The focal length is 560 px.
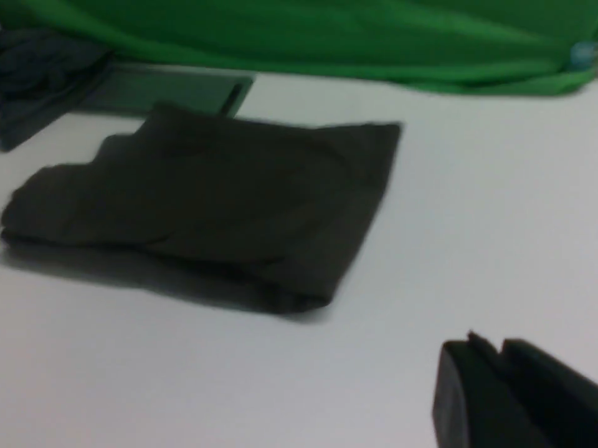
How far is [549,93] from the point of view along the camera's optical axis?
2.210ft

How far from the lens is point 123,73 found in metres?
0.80

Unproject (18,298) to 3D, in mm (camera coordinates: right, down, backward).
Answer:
(-261, 70, -517)

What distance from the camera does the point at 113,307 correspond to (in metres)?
0.50

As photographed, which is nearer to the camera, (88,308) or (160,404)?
(160,404)

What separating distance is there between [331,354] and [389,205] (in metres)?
0.18

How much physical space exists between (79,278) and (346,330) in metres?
0.26

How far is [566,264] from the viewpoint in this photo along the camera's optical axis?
0.50 meters

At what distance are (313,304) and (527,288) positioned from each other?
0.18 m

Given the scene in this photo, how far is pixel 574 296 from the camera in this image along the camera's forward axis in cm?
47.7

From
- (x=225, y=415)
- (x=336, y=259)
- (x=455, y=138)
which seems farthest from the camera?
(x=455, y=138)

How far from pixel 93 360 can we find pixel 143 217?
139 mm

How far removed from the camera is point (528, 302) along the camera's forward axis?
1.561 feet

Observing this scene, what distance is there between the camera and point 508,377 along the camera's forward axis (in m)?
0.09

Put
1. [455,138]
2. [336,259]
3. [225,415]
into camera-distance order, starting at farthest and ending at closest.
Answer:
[455,138] > [336,259] > [225,415]

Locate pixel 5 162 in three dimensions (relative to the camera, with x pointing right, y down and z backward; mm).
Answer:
(-355, -75, -674)

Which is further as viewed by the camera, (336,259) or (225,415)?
(336,259)

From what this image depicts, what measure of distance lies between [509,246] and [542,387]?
456 mm

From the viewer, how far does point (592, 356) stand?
1.434ft

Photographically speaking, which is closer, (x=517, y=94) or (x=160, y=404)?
(x=160, y=404)

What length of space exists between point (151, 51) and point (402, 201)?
44.1 cm

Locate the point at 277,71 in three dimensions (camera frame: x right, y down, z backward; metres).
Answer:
(-0.029, -0.205, -0.764)

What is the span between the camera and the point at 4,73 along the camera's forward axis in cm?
74.2
